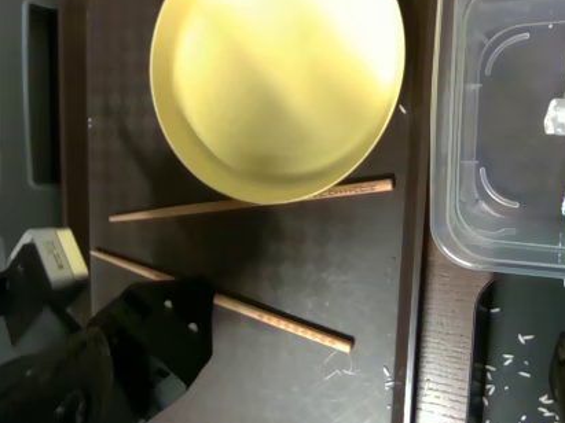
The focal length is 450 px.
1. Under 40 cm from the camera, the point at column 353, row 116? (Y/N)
Y
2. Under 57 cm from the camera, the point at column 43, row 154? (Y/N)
Y
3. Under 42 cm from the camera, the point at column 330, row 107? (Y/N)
Y
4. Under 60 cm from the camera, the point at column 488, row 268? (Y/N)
Y
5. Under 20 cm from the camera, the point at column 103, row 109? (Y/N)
N
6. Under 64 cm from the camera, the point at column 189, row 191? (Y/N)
Y
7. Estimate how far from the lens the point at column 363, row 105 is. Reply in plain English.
In camera coordinates, the point at column 363, row 105 has a depth of 28.5 cm.
